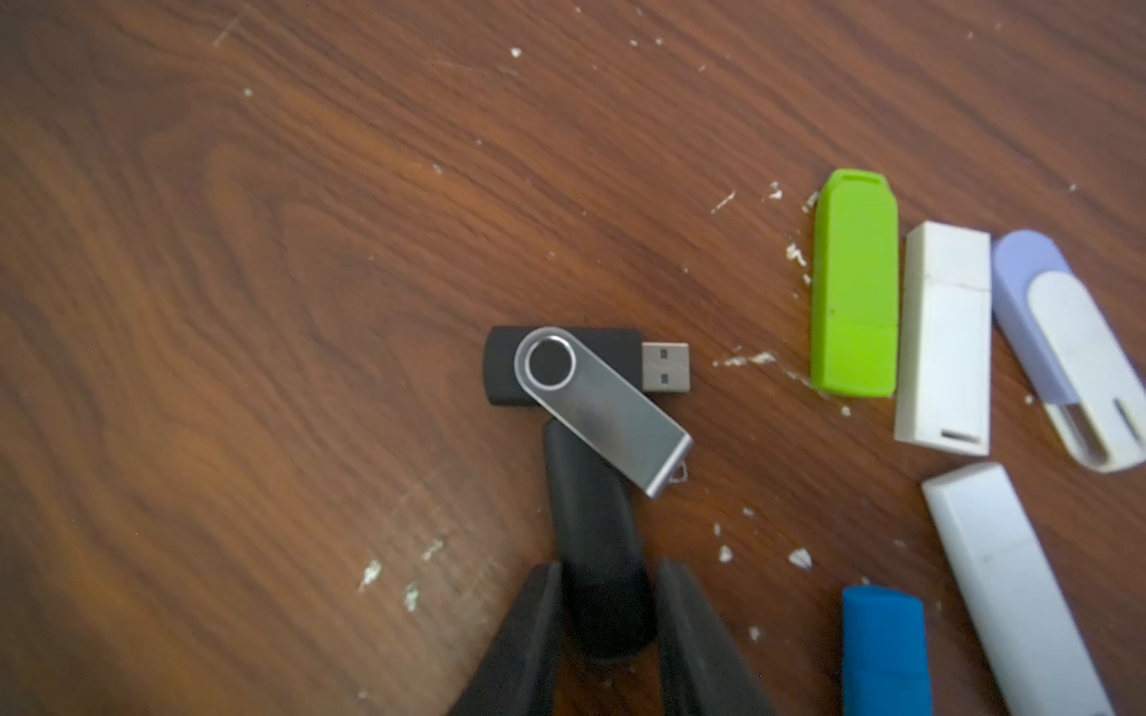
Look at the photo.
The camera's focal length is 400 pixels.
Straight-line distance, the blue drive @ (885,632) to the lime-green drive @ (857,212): 9.7 cm.
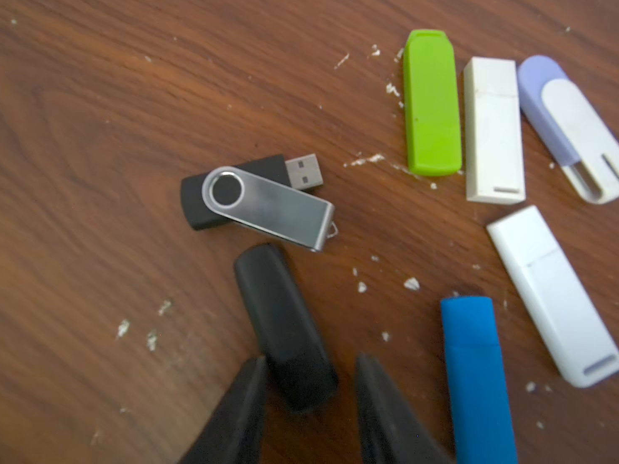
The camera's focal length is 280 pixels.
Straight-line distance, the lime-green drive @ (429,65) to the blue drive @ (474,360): 10.5 cm.
